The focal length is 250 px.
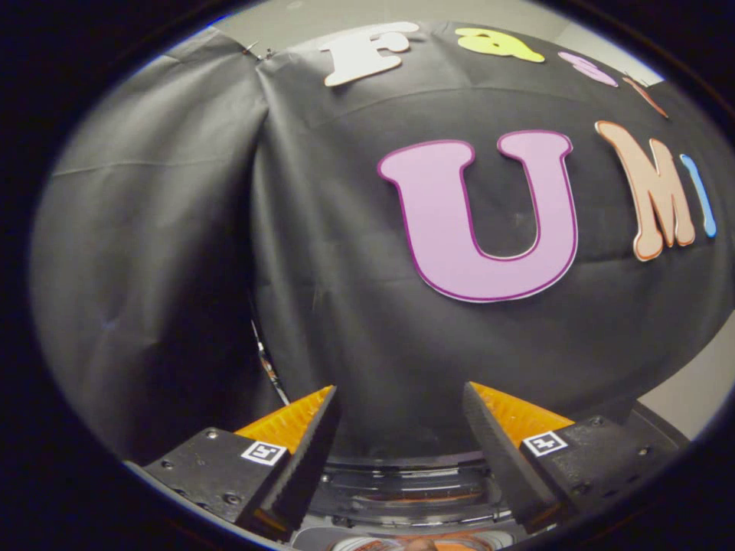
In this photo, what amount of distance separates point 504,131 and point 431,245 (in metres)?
0.25

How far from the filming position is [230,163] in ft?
0.95

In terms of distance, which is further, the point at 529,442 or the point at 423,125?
the point at 423,125

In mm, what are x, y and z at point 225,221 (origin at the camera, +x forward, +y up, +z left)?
(286, 82, 189)

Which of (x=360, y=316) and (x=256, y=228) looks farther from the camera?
(x=360, y=316)

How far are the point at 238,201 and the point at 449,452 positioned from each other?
632 mm

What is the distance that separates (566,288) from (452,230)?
211 millimetres

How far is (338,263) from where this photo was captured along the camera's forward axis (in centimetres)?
40.6

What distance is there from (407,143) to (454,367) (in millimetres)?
424

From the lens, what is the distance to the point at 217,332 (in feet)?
0.88

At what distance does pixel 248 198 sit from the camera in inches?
12.78

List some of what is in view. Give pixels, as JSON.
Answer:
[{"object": "washing machine", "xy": [404, 486]}]

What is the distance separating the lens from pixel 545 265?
1.002 feet

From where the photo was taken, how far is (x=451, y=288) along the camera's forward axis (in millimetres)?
360

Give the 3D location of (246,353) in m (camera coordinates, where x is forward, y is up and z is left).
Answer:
(0.326, -0.129, 0.184)

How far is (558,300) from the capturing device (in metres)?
0.30

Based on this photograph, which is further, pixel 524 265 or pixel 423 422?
pixel 423 422

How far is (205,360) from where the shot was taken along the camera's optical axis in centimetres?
23.9
